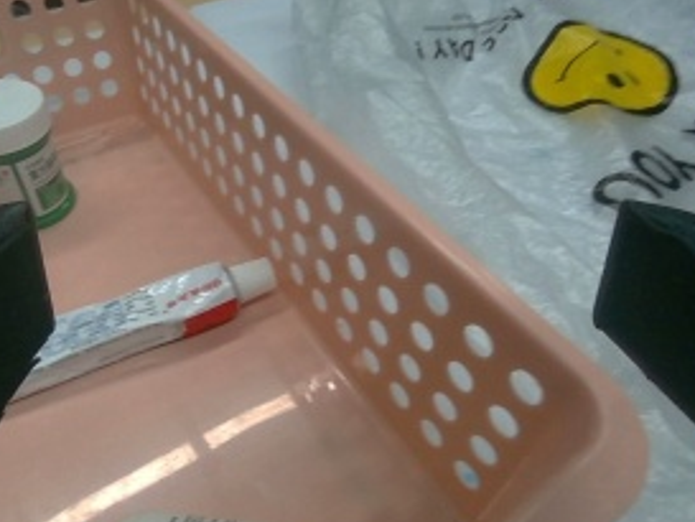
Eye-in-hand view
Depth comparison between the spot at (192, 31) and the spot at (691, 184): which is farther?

The spot at (691, 184).

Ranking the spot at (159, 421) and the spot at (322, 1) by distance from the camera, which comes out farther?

The spot at (322, 1).

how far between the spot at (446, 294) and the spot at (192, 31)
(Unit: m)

0.145 m.

